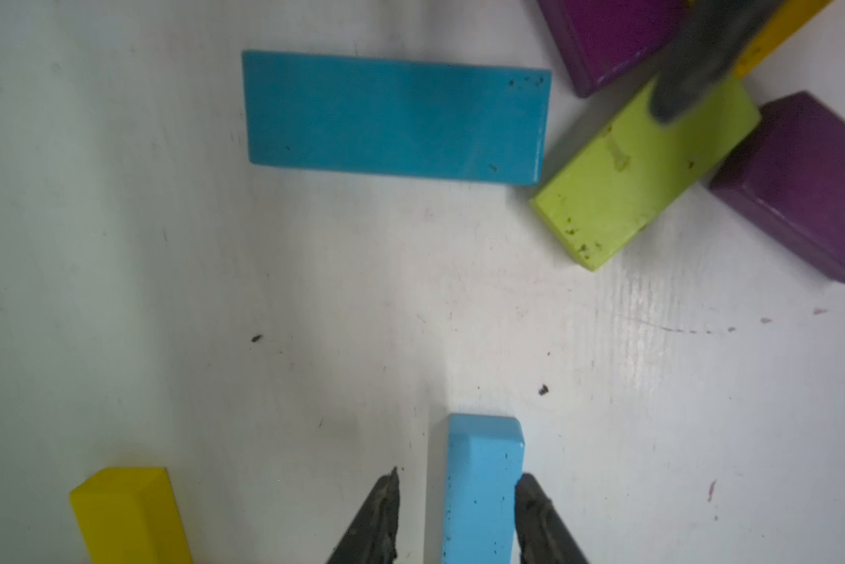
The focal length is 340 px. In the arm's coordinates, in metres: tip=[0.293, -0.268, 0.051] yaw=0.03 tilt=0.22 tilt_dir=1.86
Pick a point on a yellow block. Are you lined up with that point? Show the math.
Yellow block: at (125, 507)
Going straight down, the gripper lands at: (465, 403)
Gap right in the image ≈ -0.140 m
Gap up in the image ≈ -0.040 m
Image right, in the arm's axes = (cos(yaw), sin(yaw)) = (cos(0.03), sin(0.03)) = (1.000, 0.030)
Image up, in the arm's axes = (-sin(yaw), cos(yaw)) = (-0.030, 1.000)
Move = gap right · image right + gap up · image up = -0.140 · (1.000, 0.030) + (-0.040) · (-0.030, 1.000) = (-0.139, -0.044) m
Goal = tip + move = (0.293, -0.268) + (-0.139, -0.044) = (0.154, -0.312) m
Distance to move = √((-0.139)² + (-0.044)²) = 0.146 m
Lined up (within 0.02 m)? 0.146 ≥ 0.02, so no
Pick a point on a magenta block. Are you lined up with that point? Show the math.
Magenta block: at (808, 178)
Going straight down, the gripper lands at: (465, 403)
Gap right in the image ≈ 0.100 m
Gap up in the image ≈ 0.079 m
Image right, in the arm's axes = (cos(yaw), sin(yaw)) = (cos(0.03), sin(0.03)) = (1.000, 0.030)
Image up, in the arm's axes = (-sin(yaw), cos(yaw)) = (-0.030, 1.000)
Move = gap right · image right + gap up · image up = 0.100 · (1.000, 0.030) + 0.079 · (-0.030, 1.000) = (0.098, 0.082) m
Goal = tip + move = (0.293, -0.268) + (0.098, 0.082) = (0.391, -0.186) m
Distance to move = √(0.098² + 0.082²) = 0.128 m
Lined up (within 0.02 m)? 0.128 ≥ 0.02, so no
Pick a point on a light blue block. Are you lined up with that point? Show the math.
Light blue block: at (354, 115)
Going straight down, the gripper lands at: (465, 403)
Gap right in the image ≈ -0.033 m
Gap up in the image ≈ 0.097 m
Image right, in the arm's axes = (cos(yaw), sin(yaw)) = (cos(0.03), sin(0.03)) = (1.000, 0.030)
Image up, in the arm's axes = (-sin(yaw), cos(yaw)) = (-0.030, 1.000)
Move = gap right · image right + gap up · image up = -0.033 · (1.000, 0.030) + 0.097 · (-0.030, 1.000) = (-0.036, 0.096) m
Goal = tip + move = (0.293, -0.268) + (-0.036, 0.096) = (0.257, -0.172) m
Distance to move = √((-0.036)² + 0.096²) = 0.103 m
Lined up (within 0.02 m)? 0.103 ≥ 0.02, so no
